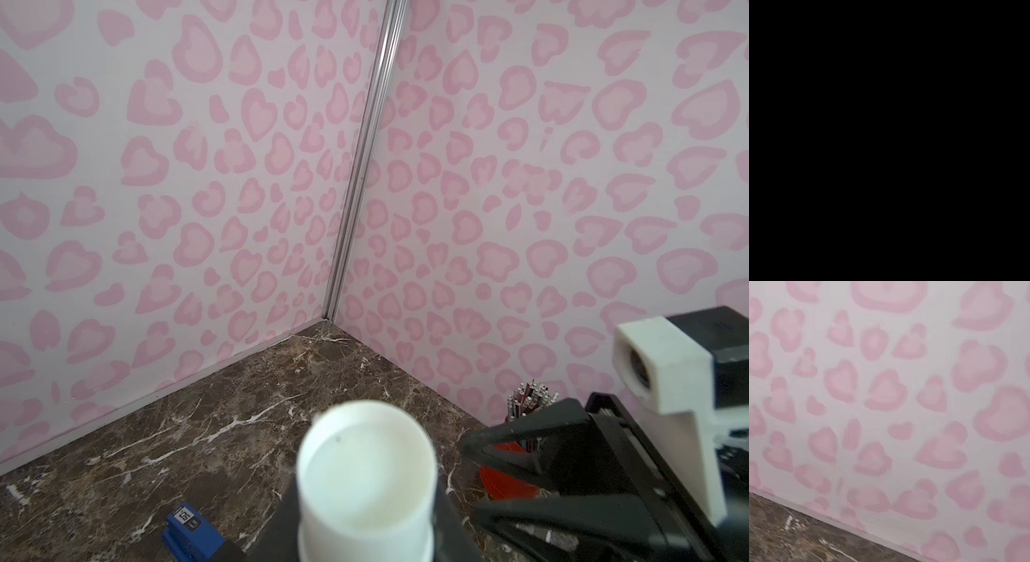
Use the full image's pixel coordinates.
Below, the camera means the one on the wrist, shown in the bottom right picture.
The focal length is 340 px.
From where this photo was taken, how far away is the surface at column 777, row 415? No need to be exact.
Estimated at 0.61 meters.
i need the depth for the surface at column 891, row 322
No need to be exact.
Looks like 0.54 meters.
Find the distance between the surface at column 919, row 482 and the camera. No need to be exact.
The surface at column 919, row 482 sits about 0.61 meters away.
Distance, the surface at column 1026, row 552 to the surface at column 777, row 415? No need to be exact.
~0.45 meters
How far away from the viewer does the surface at column 952, row 379 sit? No need to be exact.
I'd estimate 0.56 meters.
